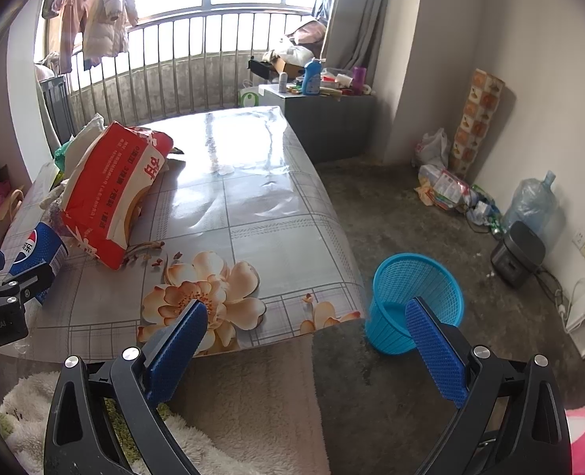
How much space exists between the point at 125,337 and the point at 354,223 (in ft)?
2.992

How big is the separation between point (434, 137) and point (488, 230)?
25.21 inches

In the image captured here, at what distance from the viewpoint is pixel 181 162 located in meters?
0.353

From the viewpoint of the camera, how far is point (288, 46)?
4.084 feet

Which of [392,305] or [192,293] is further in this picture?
[392,305]

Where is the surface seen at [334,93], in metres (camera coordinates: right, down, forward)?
(0.196, -0.706, 1.025)

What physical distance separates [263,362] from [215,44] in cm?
244.3

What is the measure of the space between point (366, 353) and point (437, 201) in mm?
896

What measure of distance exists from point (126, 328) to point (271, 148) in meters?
0.344

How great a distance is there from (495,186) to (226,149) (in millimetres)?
1591

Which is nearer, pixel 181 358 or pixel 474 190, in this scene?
pixel 181 358

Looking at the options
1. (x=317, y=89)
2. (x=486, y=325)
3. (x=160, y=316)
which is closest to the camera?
(x=160, y=316)

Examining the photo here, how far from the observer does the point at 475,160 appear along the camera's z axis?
1224 mm

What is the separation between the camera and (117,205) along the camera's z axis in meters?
0.198

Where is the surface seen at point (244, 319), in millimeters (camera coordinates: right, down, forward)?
(-39, 65, 182)

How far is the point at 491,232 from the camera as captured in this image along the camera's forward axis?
3.240 ft

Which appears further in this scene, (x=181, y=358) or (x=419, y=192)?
(x=419, y=192)

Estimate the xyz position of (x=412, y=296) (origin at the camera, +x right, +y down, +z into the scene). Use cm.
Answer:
(35.9, 17.8, 65.2)

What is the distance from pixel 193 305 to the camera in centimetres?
10.2

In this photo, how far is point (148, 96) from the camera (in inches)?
68.30

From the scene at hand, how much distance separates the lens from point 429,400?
484 millimetres

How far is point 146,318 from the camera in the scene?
175mm

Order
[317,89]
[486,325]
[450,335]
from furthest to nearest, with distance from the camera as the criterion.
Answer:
[317,89] > [486,325] > [450,335]
